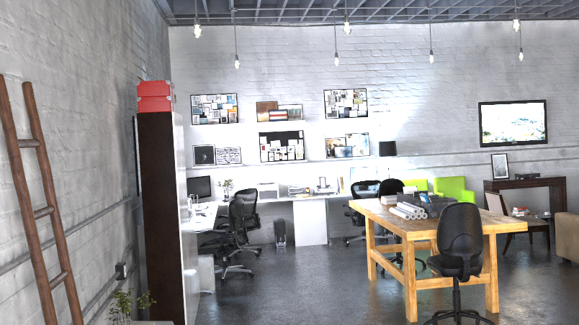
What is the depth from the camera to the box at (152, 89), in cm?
530.7
